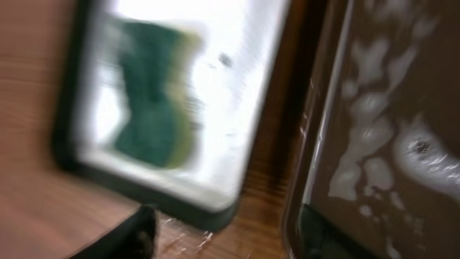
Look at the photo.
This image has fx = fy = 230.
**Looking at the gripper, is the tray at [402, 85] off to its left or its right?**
right

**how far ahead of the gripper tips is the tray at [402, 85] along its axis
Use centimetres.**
approximately 8.4 centimetres

